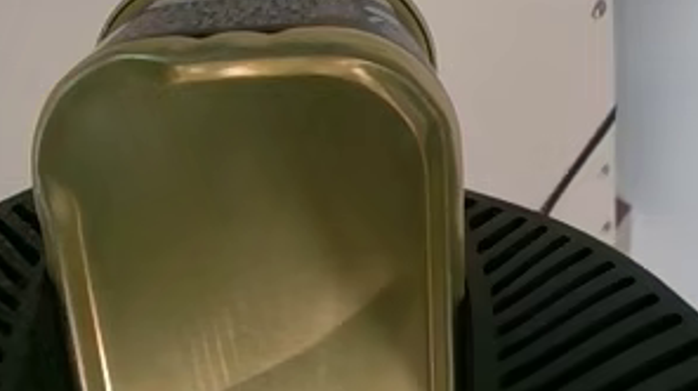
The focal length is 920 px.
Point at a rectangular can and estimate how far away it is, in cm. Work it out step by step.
Location: (251, 158)
Opposite edges: (69, 336), (452, 311)
Apparent span = sqrt((452 - 69)^2 + (336 - 311)^2) = 384 px
Real span: about 4.6 cm
Depth = focal length * real span / apparent span = 920 * 4.6 / 384 = 11.0 cm
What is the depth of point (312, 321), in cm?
10.9
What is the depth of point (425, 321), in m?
0.11
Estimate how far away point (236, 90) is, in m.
0.10
